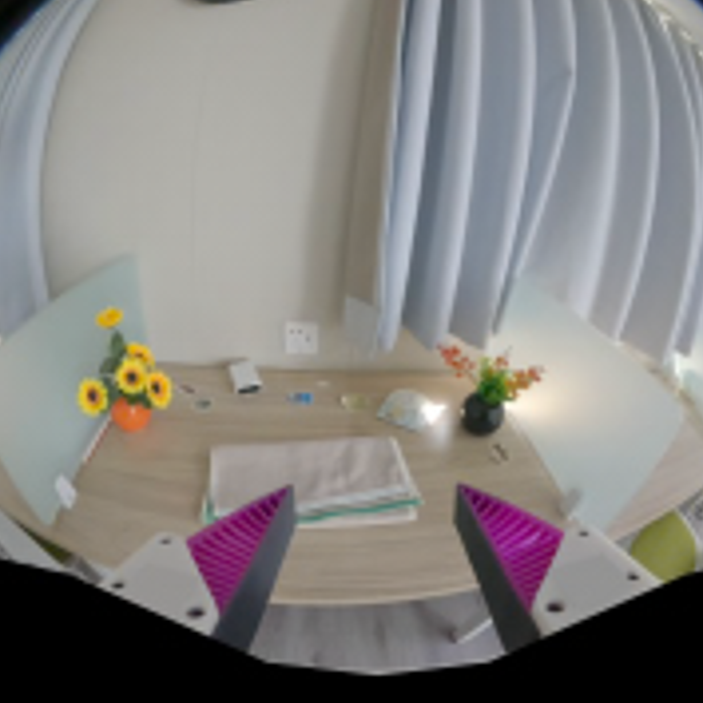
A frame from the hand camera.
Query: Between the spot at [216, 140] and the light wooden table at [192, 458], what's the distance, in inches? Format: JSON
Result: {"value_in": 26.9}
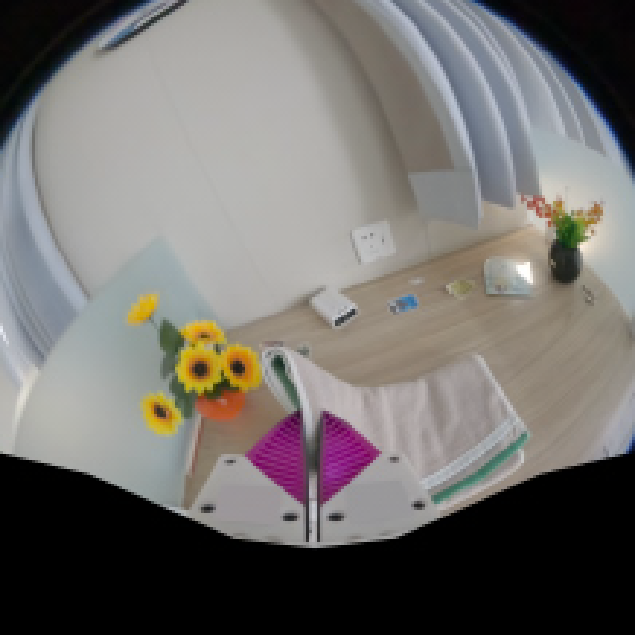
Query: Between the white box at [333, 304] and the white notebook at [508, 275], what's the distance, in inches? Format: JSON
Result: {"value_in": 16.2}
